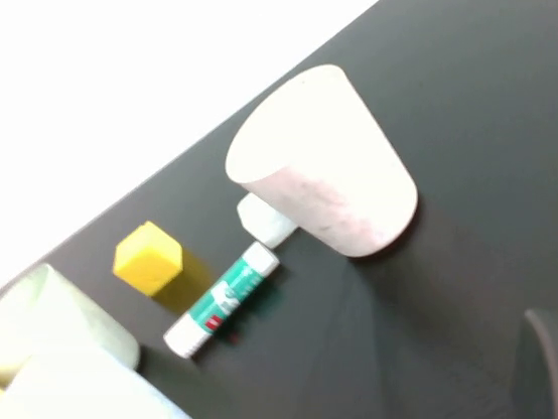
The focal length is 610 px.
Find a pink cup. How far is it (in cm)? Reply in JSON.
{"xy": [322, 178], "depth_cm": 25.4}
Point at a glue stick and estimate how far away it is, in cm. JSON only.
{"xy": [223, 301], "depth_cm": 34.2}
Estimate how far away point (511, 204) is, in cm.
25.4
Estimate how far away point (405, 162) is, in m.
0.317
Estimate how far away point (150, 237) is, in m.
0.425
